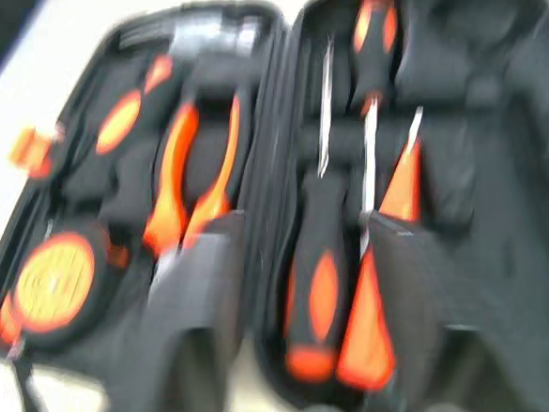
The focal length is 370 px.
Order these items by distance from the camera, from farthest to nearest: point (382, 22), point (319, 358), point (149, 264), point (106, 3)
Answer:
point (106, 3)
point (382, 22)
point (149, 264)
point (319, 358)

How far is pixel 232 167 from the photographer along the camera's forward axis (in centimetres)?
19.4

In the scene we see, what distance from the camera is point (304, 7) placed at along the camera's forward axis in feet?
0.78

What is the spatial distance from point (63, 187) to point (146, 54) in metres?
0.11

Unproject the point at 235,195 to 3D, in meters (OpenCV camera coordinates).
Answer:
(-0.020, -0.005, 0.189)

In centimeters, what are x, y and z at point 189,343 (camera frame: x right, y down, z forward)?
(-1.8, 2.9, 7.9)

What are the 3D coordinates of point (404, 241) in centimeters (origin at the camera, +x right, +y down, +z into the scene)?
(3.0, 0.8, 8.5)

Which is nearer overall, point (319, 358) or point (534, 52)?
point (319, 358)

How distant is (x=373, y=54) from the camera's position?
21.0 centimetres

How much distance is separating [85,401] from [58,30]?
339 millimetres

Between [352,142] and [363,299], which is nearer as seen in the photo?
[363,299]

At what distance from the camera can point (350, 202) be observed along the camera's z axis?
0.18 metres

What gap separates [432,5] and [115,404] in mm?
249

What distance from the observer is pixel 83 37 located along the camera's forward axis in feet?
1.12

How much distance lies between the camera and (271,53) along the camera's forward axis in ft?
0.74

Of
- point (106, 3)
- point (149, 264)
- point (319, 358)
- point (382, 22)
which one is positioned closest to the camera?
point (319, 358)

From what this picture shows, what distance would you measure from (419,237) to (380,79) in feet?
0.46

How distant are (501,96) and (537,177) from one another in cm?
5.1

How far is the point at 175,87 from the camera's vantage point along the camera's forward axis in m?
0.24

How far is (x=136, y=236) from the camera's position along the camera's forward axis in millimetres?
198

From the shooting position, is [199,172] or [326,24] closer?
[199,172]

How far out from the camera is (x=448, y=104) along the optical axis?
0.641 feet

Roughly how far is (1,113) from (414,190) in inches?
13.48
